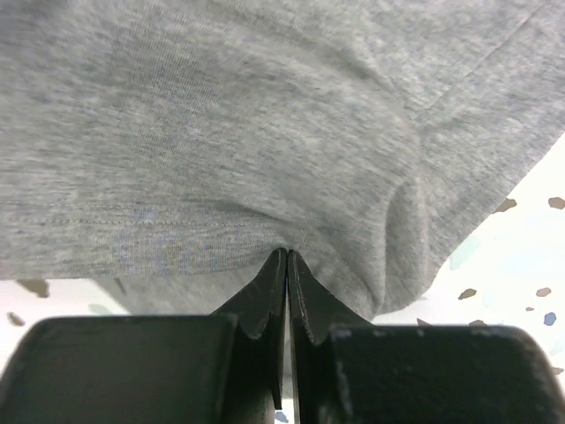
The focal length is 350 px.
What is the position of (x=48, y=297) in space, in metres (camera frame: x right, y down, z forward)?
(-0.127, 0.042, 0.181)

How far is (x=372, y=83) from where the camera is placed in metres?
0.130

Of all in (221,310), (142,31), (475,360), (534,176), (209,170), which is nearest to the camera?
(475,360)

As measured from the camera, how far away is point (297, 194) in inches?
5.53

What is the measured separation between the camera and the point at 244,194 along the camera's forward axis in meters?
0.141

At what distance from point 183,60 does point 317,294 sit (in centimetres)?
9.1

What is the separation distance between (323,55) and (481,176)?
0.082m

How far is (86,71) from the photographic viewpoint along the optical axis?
0.397ft

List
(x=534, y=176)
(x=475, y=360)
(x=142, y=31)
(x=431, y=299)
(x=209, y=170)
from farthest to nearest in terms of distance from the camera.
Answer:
(x=431, y=299) > (x=534, y=176) > (x=209, y=170) > (x=142, y=31) > (x=475, y=360)

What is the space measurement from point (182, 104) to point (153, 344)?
112mm

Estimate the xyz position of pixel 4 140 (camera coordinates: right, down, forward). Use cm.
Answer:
(-10.6, -2.9, 12.8)

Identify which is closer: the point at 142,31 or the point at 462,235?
the point at 142,31

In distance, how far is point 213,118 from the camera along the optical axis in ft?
0.424

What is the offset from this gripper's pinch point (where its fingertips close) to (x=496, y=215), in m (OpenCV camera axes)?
(0.105, -0.019, 0.023)

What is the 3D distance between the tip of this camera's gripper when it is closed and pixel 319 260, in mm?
18

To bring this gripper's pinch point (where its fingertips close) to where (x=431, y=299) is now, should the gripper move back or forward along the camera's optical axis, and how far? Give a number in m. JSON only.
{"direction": "forward", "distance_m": 0.041}

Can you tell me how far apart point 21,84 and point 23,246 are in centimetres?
6.1

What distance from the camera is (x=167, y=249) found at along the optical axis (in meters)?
0.146

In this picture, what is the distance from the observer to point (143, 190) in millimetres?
139

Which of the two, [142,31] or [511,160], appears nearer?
[142,31]

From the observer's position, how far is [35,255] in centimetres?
13.6

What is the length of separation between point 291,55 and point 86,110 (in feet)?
0.256

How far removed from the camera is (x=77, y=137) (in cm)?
13.0

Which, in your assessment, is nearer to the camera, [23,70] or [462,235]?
[23,70]

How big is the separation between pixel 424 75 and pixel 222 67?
76mm

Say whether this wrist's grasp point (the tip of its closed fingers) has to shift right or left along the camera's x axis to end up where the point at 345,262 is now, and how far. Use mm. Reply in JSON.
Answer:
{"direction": "right", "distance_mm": 27}

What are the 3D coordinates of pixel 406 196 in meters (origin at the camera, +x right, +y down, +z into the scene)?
(0.047, -0.008, 0.141)
